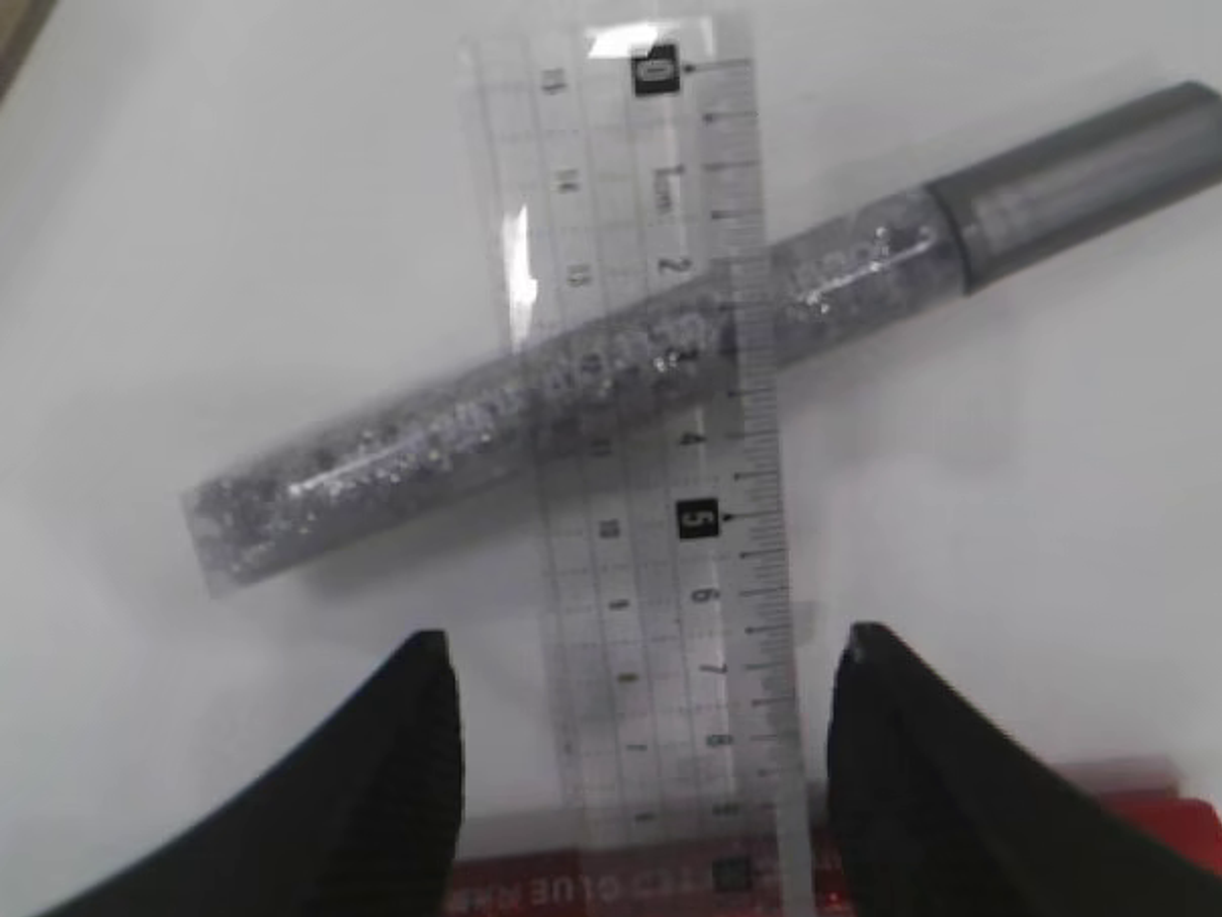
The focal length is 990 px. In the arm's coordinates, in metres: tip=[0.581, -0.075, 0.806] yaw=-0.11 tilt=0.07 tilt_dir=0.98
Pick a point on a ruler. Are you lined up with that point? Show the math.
Ruler: pixel (622, 130)
Where the gripper would land: (642, 656)
Gap right in the picture: about -0.002 m
Gap up in the picture: about 0.060 m
Picture right, in the arm's axes = (cos(yaw), sin(yaw)) = (cos(-0.11), sin(-0.11)) = (0.994, -0.110)
Picture up, in the arm's axes = (-sin(yaw), cos(yaw)) = (0.110, 0.994)
Move = gap right * picture right + gap up * picture up = -0.002 * (0.994, -0.110) + 0.060 * (0.110, 0.994) = (0.005, 0.060) m
Goal = tip + move = (0.581, -0.075) + (0.005, 0.060) = (0.586, -0.015) m
Distance to move = sqrt(0.005^2 + 0.060^2) = 0.060 m
Lined up (within 0.02 m)? 0.060 >= 0.02, so no
